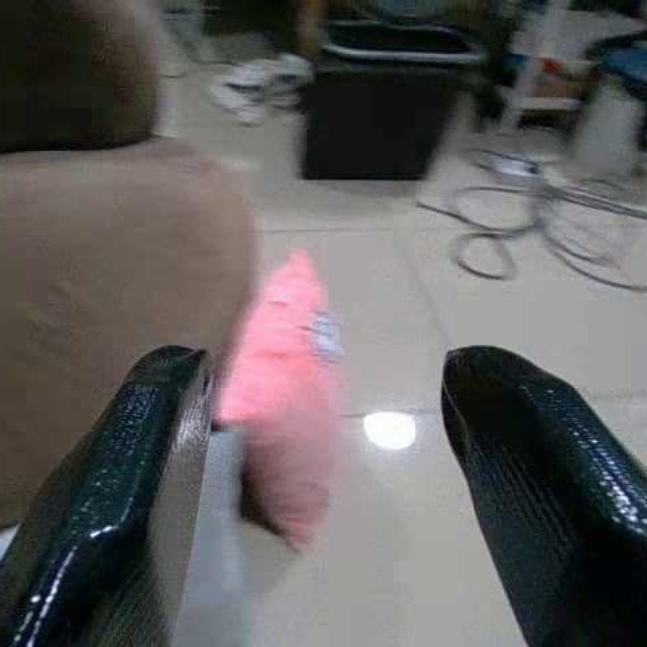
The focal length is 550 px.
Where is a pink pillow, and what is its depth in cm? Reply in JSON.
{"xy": [281, 384], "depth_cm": 62.8}
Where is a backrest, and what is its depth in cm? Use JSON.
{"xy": [74, 100], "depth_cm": 83.6}
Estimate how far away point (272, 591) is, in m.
0.76
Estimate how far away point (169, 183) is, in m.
0.81
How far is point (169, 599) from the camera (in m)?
0.07
